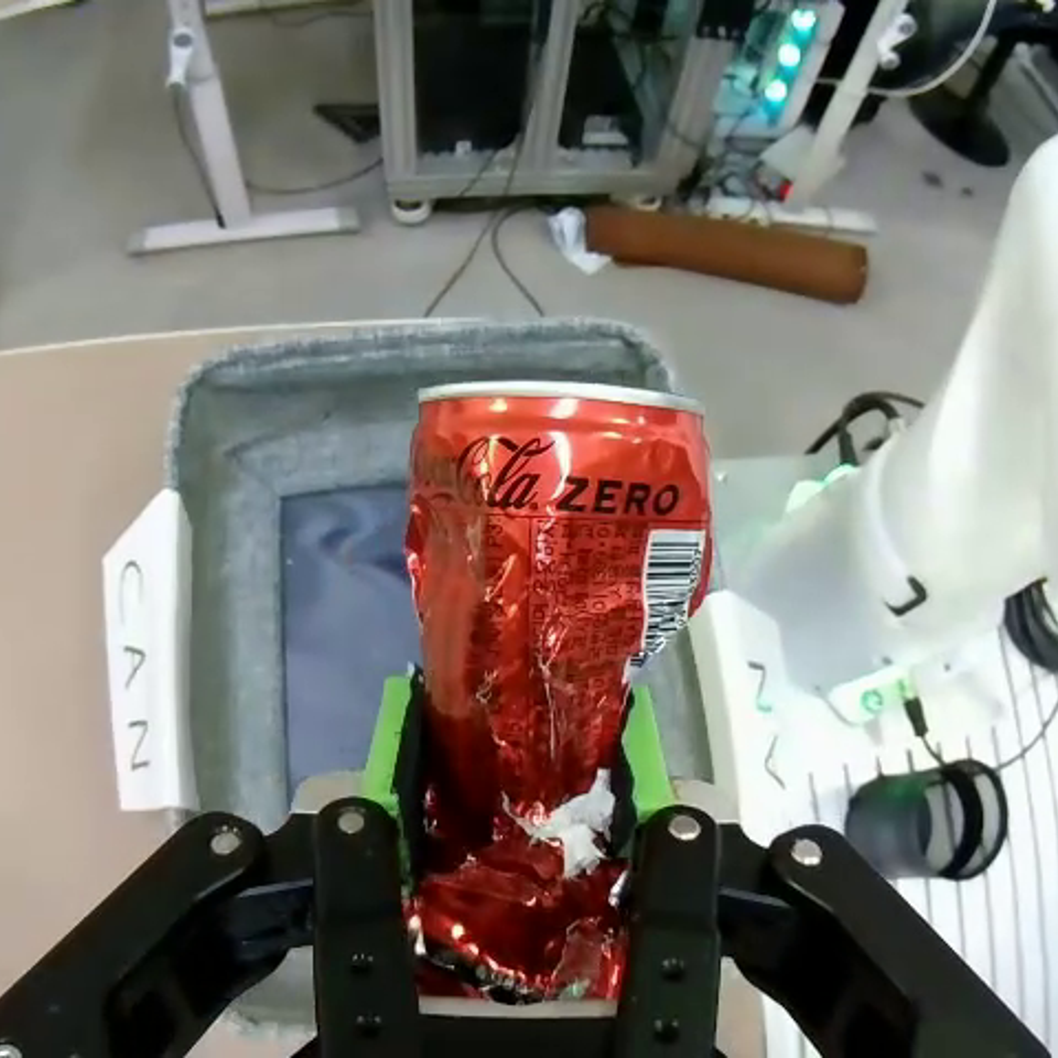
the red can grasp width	0.05 metres.
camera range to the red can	0.12 metres.
